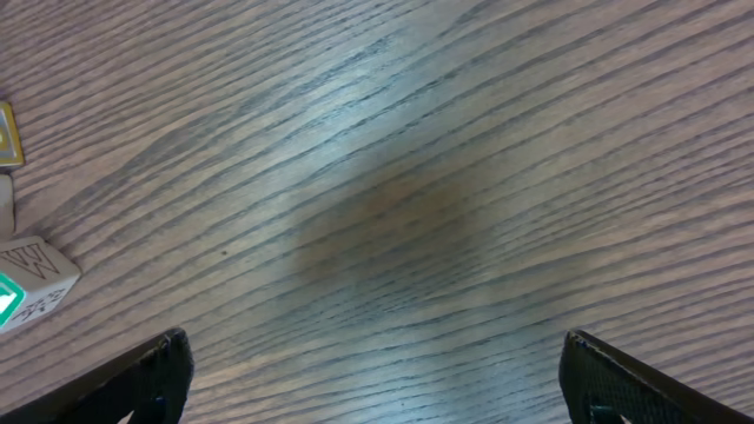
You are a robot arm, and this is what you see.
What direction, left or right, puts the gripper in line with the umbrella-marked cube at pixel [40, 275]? Left
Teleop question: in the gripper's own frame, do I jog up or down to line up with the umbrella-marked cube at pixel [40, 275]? Down
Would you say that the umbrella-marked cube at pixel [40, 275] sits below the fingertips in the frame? No
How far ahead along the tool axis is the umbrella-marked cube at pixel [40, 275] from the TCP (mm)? 77 mm
